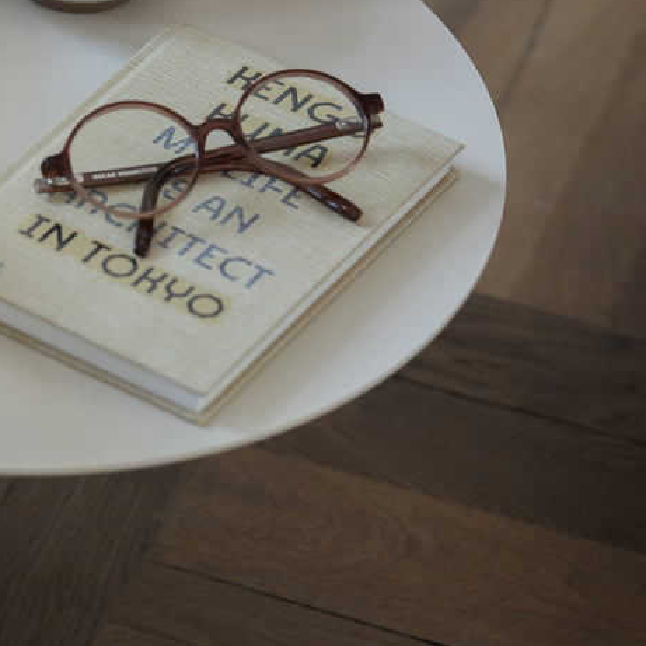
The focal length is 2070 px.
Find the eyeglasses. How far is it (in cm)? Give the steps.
Pixel: (180, 152)
Opposite edges: (34, 182), (381, 121)
Span in the image = sqrt((381 - 34)^2 + (182 - 121)^2) = 352 px
True span ≈ 14.2 cm
Depth = focal length * true span / span in the image = 2070 * 14.2 / 352 = 83.5 cm
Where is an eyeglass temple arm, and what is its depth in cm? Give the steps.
Pixel: (210, 156)
Opposite edges: (34, 187), (381, 122)
Span in the image = sqrt((381 - 34)^2 + (187 - 122)^2) = 353 px
True span ≈ 13.9 cm
Depth = focal length * true span / span in the image = 2070 * 13.9 / 353 = 81.5 cm
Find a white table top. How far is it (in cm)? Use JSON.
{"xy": [56, 65], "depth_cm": 89.5}
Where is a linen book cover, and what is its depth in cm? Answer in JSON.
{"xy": [191, 255], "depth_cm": 78.6}
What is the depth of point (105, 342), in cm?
75.6
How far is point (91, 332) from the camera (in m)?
0.758
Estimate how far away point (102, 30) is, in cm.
91.5
